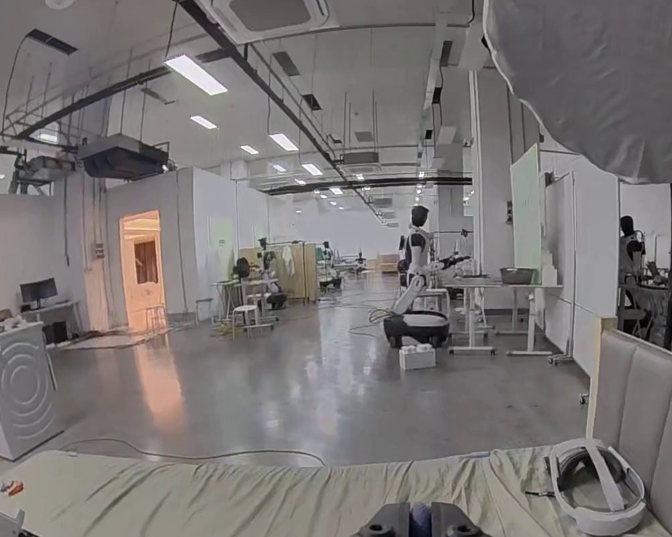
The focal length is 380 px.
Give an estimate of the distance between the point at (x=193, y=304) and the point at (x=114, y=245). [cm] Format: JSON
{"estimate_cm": 225.1}
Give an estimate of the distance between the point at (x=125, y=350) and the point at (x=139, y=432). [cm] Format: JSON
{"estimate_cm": 339.0}
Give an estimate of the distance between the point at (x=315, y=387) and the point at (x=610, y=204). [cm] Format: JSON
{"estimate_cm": 271.0}
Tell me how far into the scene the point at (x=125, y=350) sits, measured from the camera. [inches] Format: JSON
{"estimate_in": 210.3}
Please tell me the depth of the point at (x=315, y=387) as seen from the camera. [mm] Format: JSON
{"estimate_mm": 3159}
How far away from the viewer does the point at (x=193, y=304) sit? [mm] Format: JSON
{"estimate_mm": 7146}
